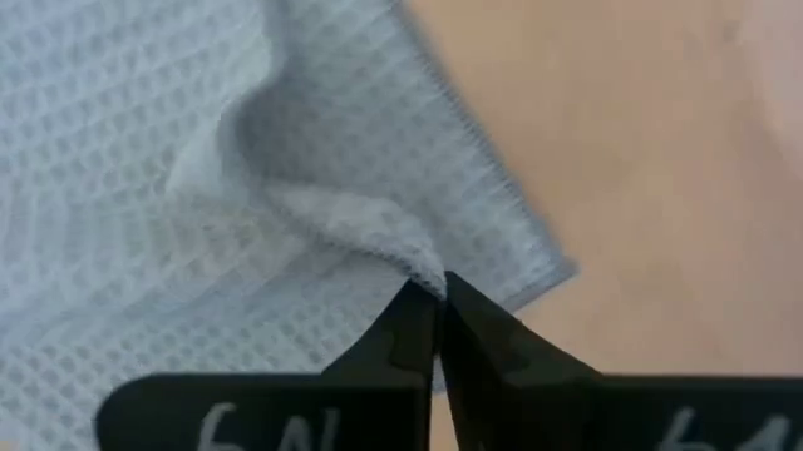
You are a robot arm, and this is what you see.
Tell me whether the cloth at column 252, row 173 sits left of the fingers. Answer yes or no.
yes

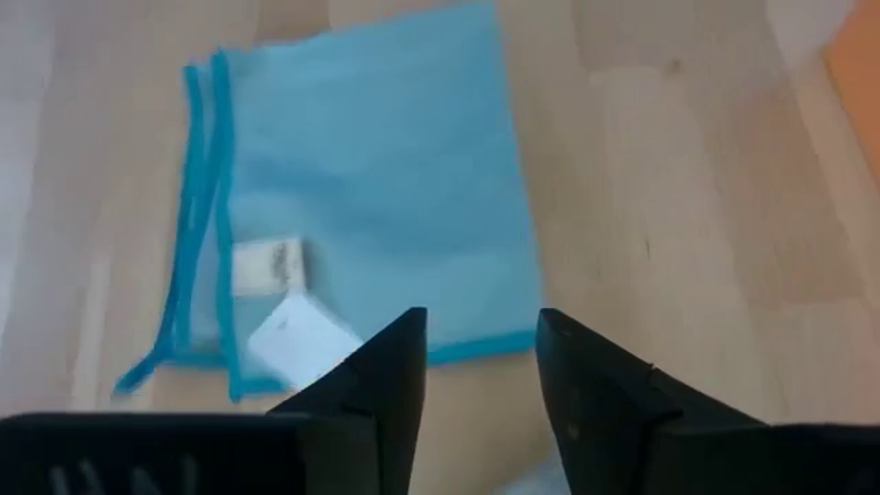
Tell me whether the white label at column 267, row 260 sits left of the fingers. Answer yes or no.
yes

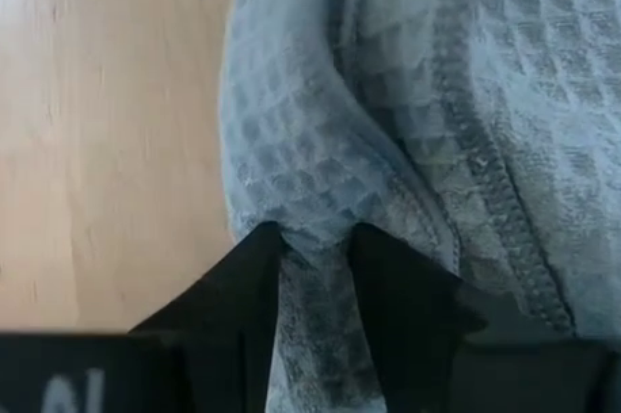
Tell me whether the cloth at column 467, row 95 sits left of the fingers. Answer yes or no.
no

